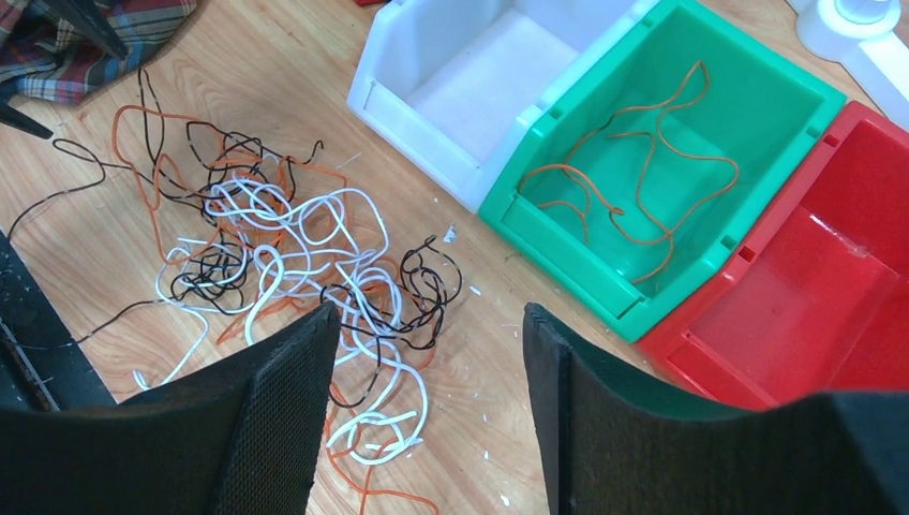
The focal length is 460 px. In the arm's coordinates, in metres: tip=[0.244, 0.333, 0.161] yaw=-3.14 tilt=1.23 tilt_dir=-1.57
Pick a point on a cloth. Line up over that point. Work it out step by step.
Cloth: at (55, 67)
Where the gripper would land: (438, 370)
Offset right in the picture ≈ -0.295 m
Offset up in the picture ≈ 0.220 m
Picture right, in the arm's axes = (cos(yaw), sin(yaw)) = (cos(-3.14), sin(-3.14)) = (-1.000, -0.002)
Picture up, in the arm's axes = (-sin(yaw), cos(yaw)) = (0.002, -1.000)
Move = offset right · picture right + offset up · picture up = -0.295 · (-1.000, -0.002) + 0.220 · (0.002, -1.000) = (0.295, -0.219) m
Goal = tip + move = (0.244, 0.333) + (0.295, -0.219) = (0.539, 0.114) m
Distance to move = √(0.295² + (-0.219)²) = 0.367 m
Lined up already (within 0.02 m)? 0.367 ≥ 0.02, so no
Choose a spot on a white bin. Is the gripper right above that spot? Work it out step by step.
White bin: at (472, 63)
Where the gripper would land: (438, 370)
Offset right in the picture ≈ 0.023 m
Offset up in the picture ≈ 0.233 m
Picture right, in the arm's axes = (cos(yaw), sin(yaw)) = (cos(-3.14), sin(-3.14)) = (-1.000, -0.002)
Picture up, in the arm's axes = (-sin(yaw), cos(yaw)) = (0.002, -1.000)
Move = offset right · picture right + offset up · picture up = 0.023 · (-1.000, -0.002) + 0.233 · (0.002, -1.000) = (-0.023, -0.233) m
Goal = tip + move = (0.244, 0.333) + (-0.023, -0.233) = (0.221, 0.100) m
Distance to move = √((-0.023)² + (-0.233)²) = 0.234 m
Lined up (within 0.02 m)? 0.234 ≥ 0.02, so no
